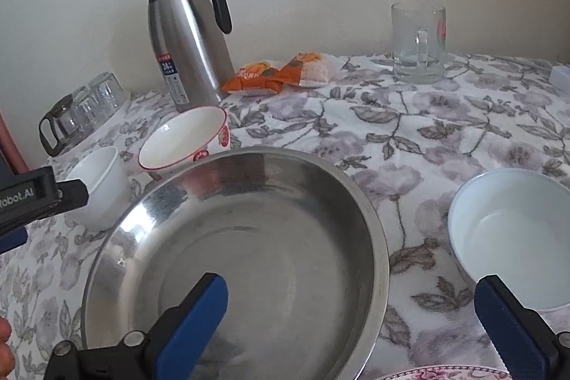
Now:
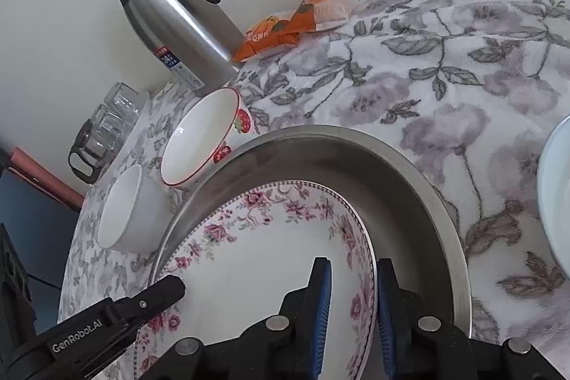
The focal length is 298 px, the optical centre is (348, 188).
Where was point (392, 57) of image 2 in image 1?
[356, 121]
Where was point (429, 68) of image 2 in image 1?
[383, 135]
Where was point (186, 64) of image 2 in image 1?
[180, 77]
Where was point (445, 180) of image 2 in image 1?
[378, 217]
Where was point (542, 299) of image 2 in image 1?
[449, 313]
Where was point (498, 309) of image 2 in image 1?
[411, 317]
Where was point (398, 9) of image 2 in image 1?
[371, 85]
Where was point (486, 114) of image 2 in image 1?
[421, 175]
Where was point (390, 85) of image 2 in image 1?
[348, 142]
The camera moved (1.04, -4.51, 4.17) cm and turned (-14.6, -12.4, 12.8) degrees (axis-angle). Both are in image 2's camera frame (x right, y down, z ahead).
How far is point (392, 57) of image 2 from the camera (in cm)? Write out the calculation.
Match in image 1: (356, 121)
Lens distortion: too large to triangulate
Depth ≈ 27.5 cm
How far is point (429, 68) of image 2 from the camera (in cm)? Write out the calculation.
Match in image 1: (383, 135)
Lens distortion: too large to triangulate
Depth ≈ 24.9 cm
